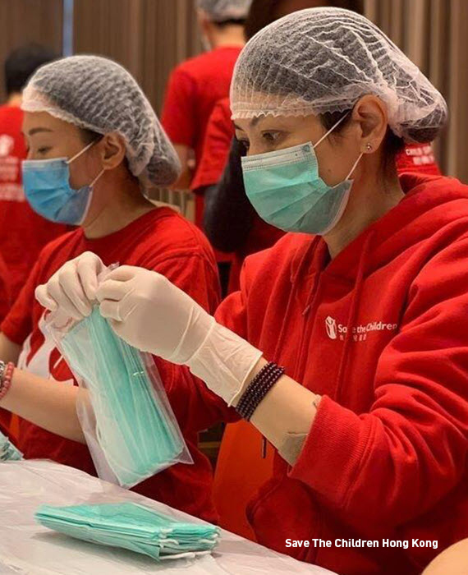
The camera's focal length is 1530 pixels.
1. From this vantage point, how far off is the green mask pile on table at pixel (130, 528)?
around 1.52m
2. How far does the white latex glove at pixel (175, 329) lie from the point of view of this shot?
around 1.65m
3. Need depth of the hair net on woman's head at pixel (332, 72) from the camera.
around 1.73m
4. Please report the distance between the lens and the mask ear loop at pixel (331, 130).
around 1.75m
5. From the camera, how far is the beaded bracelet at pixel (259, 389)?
around 1.61m
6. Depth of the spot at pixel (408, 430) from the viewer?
around 1.57m
